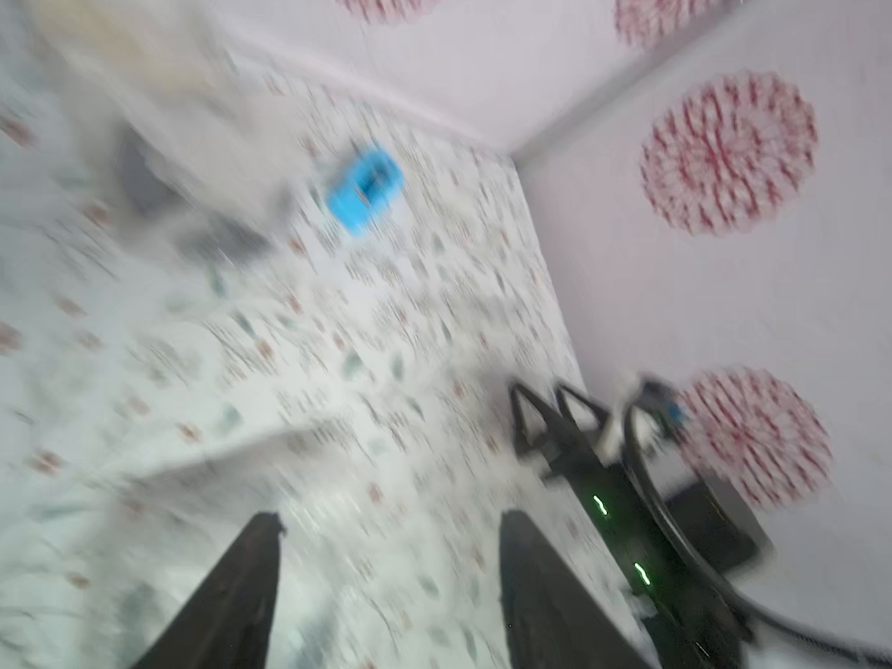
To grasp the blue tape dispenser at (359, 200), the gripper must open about 6 cm.
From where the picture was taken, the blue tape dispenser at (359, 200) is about 47 cm away.
